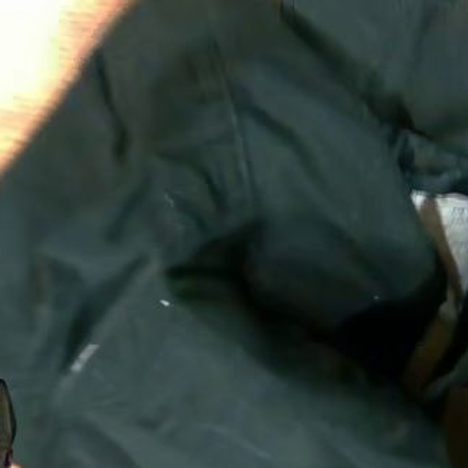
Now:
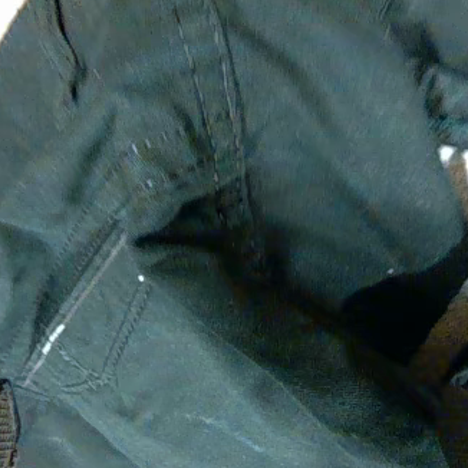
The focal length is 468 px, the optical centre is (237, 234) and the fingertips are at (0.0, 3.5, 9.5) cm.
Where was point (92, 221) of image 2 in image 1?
[128, 257]
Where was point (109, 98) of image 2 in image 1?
[148, 161]
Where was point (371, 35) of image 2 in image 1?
[351, 110]
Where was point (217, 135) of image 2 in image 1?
[232, 189]
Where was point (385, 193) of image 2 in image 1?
[368, 233]
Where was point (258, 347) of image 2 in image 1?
[265, 360]
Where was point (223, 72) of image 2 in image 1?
[236, 141]
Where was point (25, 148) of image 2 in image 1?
[71, 195]
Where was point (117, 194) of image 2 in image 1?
[151, 236]
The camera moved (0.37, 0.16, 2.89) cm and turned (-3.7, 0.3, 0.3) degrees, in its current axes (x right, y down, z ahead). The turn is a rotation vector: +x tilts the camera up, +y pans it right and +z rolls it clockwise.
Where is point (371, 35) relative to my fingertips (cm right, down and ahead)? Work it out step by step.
Same point in image 1: (351, 110)
Lens distortion: small
With the camera's turn undone = (351, 110) rotated by (3.7, -0.3, -0.3) degrees = (350, 77)
Parallax in y = 77 - 35 = 42 px
Pixels from centre = 77 - 234 = -157 px
Depth = (focal length · move down - pixels from centre · move ahead) / parallax = (468 · 0.16 - (-157) · 2.89) / 42 = (74.88 - (-453.73)) / 42 = 528.61 / 42 = 12.6 cm
Right of the camera = (x - centre x) · depth / focal length = (371 - 237) · 12.6 / 468 = 3.6 cm
Down from the camera = (y - centre y) · depth / focal length = (35 - 234) · 12.6 / 468 = -5.4 cm
Offset = (right, down, depth) - fingertips = (3.6, -5.4, 12.6) - (0.0, 3.5, 9.5) = (3.6, -8.9, 3.1) cm
Would closing now pinch that exact spot? no
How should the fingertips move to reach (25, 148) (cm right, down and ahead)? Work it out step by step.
Same point in image 1: (71, 195)
Lens distortion: small
With the camera's turn undone = (71, 195) rotated by (3.7, -0.3, -0.3) degrees = (67, 165)
Parallax in x = 67 - 25 = 42 px
Pixels from centre = 67 - 237 = -170 px
Depth = (focal length · move right - pixels from centre · move ahead) / parallax = (468 · 0.37 - (-170) · 2.89) / 42 = (173.16 - (-491.3)) / 42 = 664.46 / 42 = 15.8 cm
Right of the camera = (x - centre x) · depth / focal length = (25 - 237) · 15.8 / 468 = -7.2 cm
Down from the camera = (y - centre y) · depth / focal length = (148 - 234) · 15.8 / 468 = -2.9 cm
Offset = (right, down, depth) - fingertips = (-7.2, -2.9, 15.8) - (0.0, 3.5, 9.5) = (-7.2, -6.4, 6.3) cm
Would closing now pinch that exact spot? no
